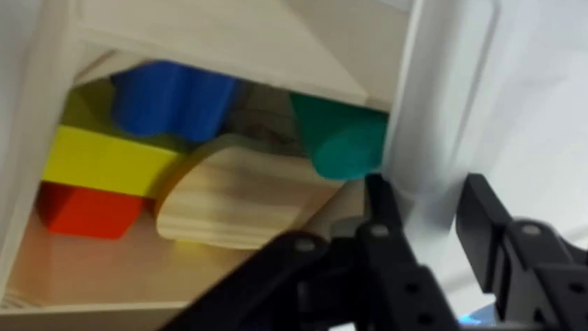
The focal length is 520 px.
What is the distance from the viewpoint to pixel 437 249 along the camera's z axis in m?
0.174

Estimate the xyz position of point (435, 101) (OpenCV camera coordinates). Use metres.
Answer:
(0.039, -0.018, 0.138)

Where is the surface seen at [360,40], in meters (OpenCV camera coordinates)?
(0.021, -0.040, 0.164)

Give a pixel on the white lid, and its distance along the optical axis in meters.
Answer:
(438, 77), 0.135 meters

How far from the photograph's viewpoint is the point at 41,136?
0.131 meters

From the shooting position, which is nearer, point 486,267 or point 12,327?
point 486,267

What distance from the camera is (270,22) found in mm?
143

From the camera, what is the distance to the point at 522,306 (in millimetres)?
109

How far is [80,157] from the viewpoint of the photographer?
0.179 meters

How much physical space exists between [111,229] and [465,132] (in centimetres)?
14.4

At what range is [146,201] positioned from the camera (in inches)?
8.28

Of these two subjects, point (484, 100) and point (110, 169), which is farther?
point (110, 169)

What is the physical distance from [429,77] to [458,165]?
0.032 metres

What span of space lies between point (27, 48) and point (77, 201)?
5.7cm

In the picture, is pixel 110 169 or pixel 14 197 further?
pixel 110 169

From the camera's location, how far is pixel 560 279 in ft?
0.319

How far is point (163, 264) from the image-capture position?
0.737 ft
